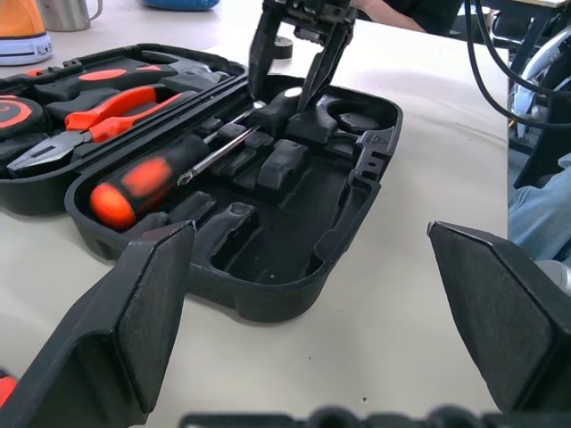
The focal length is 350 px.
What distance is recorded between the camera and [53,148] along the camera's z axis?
0.206 m

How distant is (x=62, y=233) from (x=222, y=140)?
0.113m

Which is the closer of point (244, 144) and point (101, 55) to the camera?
point (244, 144)

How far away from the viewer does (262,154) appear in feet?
0.785

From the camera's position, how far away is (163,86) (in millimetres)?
297

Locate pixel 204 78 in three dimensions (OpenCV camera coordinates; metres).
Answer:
(-0.074, -0.127, 0.321)

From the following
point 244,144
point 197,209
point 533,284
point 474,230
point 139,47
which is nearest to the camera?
point 533,284

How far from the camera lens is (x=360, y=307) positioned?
165mm

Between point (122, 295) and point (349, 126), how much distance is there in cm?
24.5

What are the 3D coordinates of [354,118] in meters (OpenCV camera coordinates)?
(0.058, -0.082, 0.292)

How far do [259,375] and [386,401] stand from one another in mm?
49

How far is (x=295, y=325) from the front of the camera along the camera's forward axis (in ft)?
0.508

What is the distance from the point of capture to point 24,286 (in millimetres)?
159

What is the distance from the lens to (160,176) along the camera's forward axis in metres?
0.196

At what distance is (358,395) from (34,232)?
18.0 cm

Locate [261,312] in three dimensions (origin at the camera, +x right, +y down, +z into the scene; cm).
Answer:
(-1.0, 4.0, 14.7)

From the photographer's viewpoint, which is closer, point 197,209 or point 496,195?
point 197,209

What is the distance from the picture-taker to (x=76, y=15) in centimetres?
49.6

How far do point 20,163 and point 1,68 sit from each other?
10.64 inches

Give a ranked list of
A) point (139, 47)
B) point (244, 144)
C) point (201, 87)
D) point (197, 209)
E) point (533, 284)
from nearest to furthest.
point (533, 284) < point (197, 209) < point (244, 144) < point (201, 87) < point (139, 47)

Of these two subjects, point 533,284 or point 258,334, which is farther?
point 258,334

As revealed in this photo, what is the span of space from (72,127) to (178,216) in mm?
106

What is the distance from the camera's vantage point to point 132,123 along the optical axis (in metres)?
0.237
